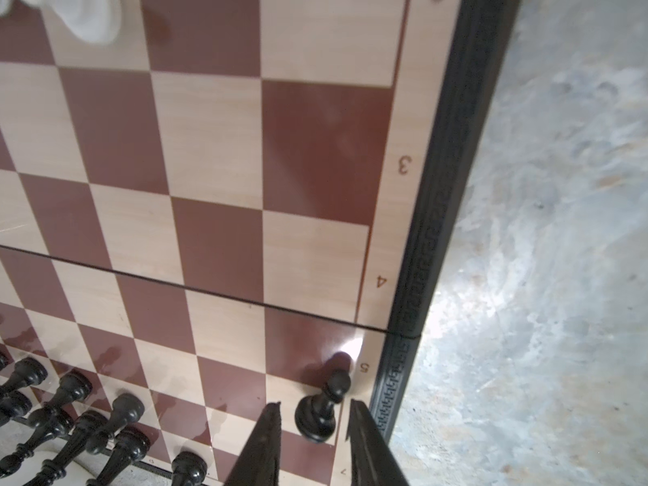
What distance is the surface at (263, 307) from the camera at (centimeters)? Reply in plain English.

The estimated depth of the surface at (263, 307) from the camera is 9.4 cm.

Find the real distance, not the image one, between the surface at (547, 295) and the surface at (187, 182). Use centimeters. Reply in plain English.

From the surface at (547, 295) to the surface at (187, 182) it is 11.8 cm.

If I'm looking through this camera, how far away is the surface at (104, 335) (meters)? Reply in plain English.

Along the camera's viewing axis, the surface at (104, 335) is 0.120 m out.

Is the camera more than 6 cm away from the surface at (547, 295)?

yes

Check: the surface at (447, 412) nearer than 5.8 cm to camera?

no

